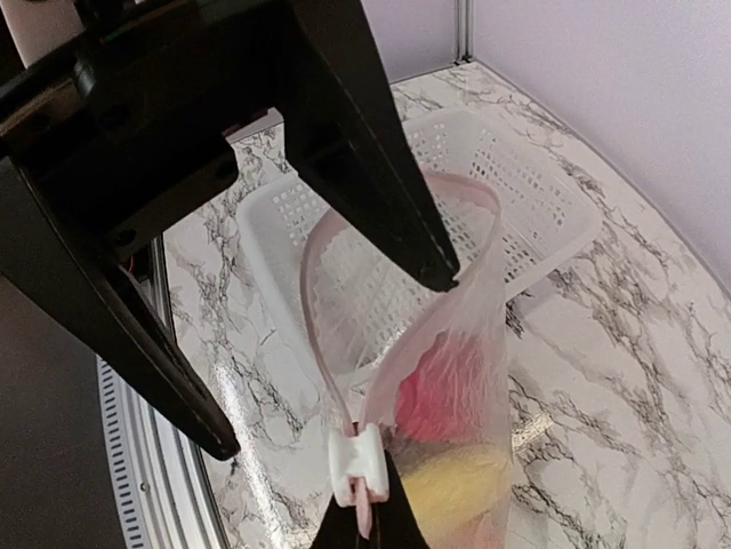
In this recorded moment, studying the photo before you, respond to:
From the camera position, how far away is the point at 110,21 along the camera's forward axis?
6.6 centimetres

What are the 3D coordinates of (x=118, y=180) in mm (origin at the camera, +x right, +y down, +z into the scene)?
(-67, -26, 95)

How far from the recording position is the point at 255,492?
35.9cm

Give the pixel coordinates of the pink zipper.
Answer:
(314, 310)

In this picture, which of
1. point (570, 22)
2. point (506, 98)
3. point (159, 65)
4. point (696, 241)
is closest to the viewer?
point (159, 65)

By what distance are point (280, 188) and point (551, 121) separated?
0.496 m

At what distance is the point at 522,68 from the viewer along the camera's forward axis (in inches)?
26.07

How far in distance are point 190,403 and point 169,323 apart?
479 millimetres

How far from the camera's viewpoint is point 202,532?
336 mm

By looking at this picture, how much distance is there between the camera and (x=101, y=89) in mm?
63

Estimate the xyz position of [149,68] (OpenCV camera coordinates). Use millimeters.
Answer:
(-44, -43, 68)

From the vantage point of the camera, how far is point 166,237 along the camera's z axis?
58.2 centimetres

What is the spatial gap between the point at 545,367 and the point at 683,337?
0.205 m

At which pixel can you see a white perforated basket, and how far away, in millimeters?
[538, 172], 418 millimeters

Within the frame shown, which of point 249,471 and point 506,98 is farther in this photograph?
point 506,98

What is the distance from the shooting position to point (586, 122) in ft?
1.890

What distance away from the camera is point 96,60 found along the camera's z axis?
6.2cm

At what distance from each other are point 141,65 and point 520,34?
77.8cm

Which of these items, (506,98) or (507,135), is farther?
(506,98)
